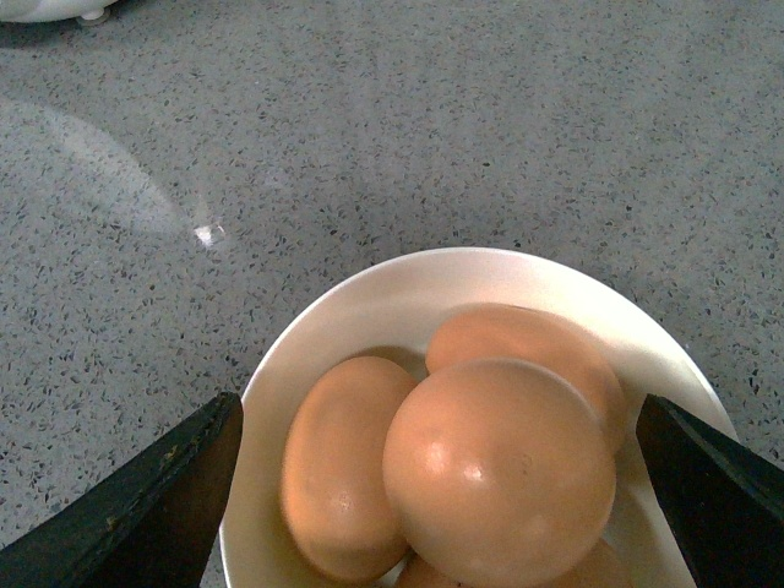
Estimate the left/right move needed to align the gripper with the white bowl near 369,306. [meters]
Left 0.015 m
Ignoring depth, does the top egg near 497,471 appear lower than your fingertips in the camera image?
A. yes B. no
A
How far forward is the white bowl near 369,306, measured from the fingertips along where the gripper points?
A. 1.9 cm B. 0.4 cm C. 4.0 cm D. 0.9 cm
C
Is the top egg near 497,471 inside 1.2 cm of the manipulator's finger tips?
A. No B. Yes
A
